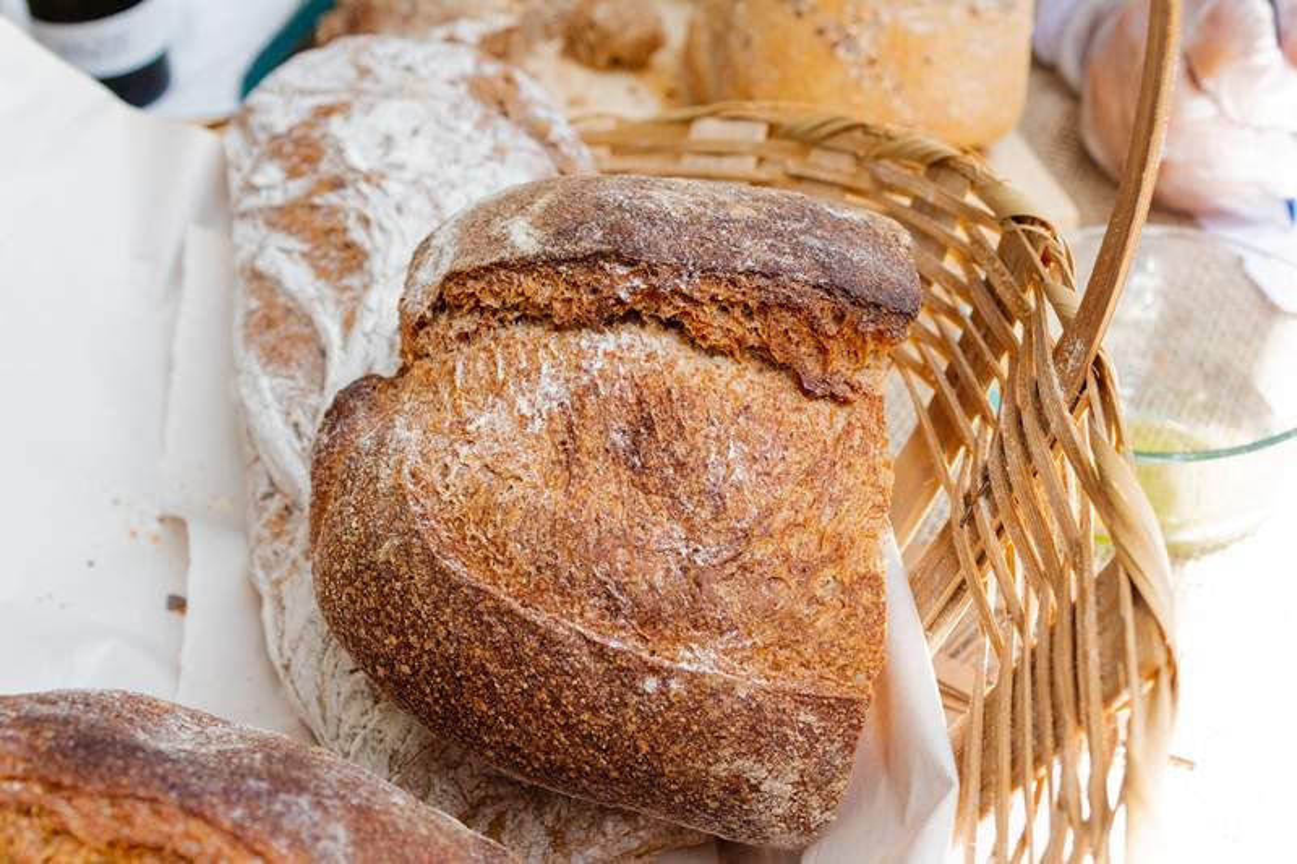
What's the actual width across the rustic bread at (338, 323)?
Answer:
15 centimeters.
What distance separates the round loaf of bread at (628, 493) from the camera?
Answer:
59 centimeters.
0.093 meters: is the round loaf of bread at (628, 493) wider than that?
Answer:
Yes.
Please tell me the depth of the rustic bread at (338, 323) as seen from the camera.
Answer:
72 centimeters.
